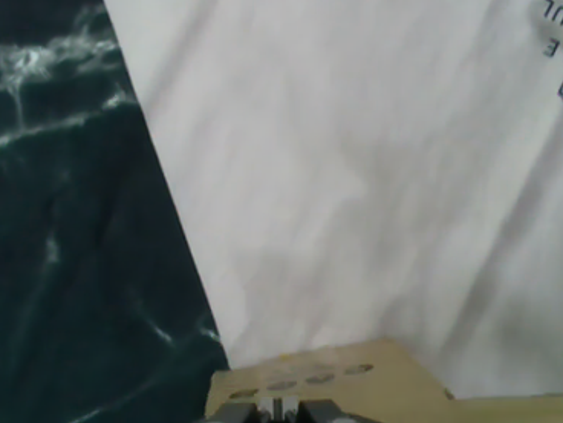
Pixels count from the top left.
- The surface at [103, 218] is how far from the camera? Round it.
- Its depth is about 42 cm.
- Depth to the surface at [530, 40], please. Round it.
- It's 43 cm away.
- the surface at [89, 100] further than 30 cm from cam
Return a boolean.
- true
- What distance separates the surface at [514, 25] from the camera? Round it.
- It's 43 cm away.
